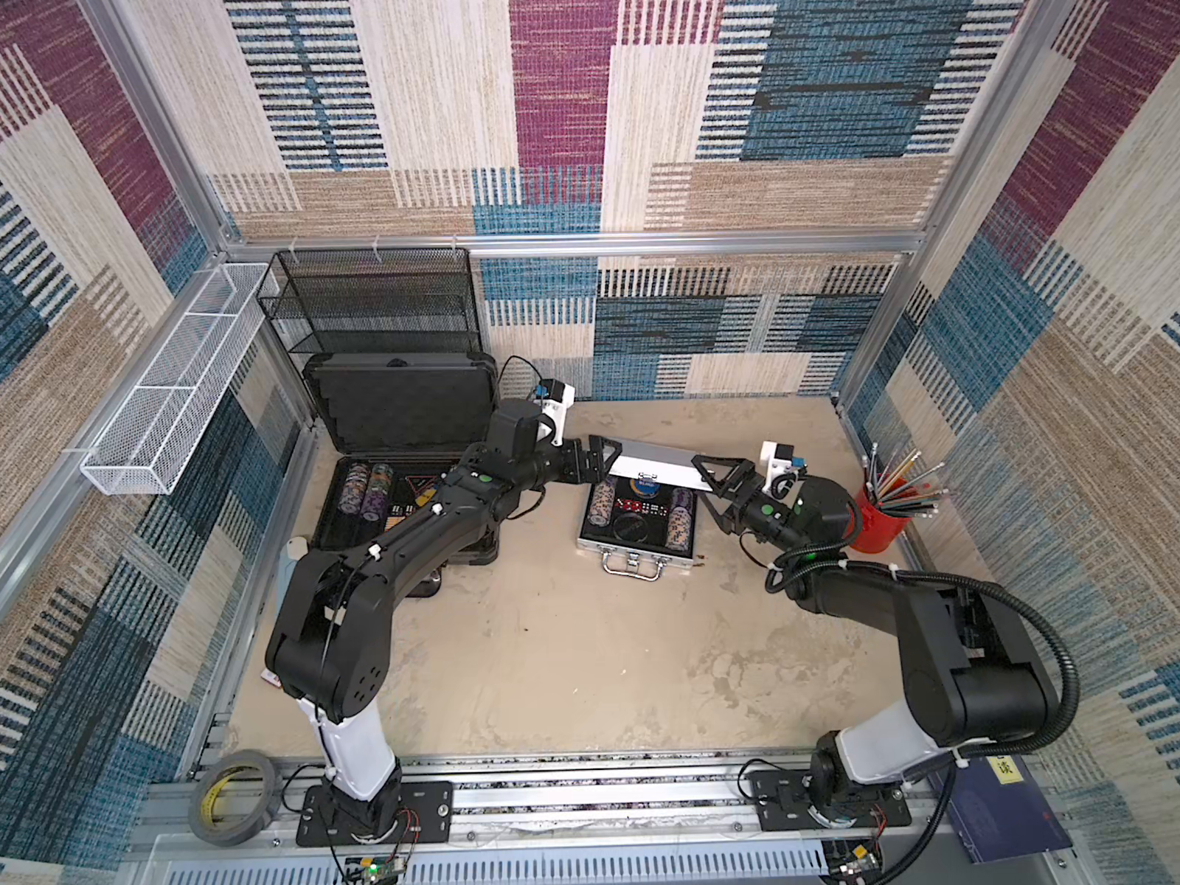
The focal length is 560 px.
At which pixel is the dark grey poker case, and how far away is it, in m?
(387, 425), 1.023 m
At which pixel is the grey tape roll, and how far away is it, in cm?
(262, 762), 77.1 cm
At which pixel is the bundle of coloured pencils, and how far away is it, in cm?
(897, 490), 95.9 cm
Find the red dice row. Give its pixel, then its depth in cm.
(622, 503), 104.1 cm
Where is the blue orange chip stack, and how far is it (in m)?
(349, 501), 1.022 m
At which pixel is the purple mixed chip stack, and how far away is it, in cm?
(374, 502), 102.1 cm
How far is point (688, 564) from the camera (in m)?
0.967
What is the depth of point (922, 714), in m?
0.491
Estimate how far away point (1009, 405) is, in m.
0.813
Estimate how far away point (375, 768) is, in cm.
62.5
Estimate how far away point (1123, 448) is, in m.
0.648
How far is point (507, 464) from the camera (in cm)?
69.3
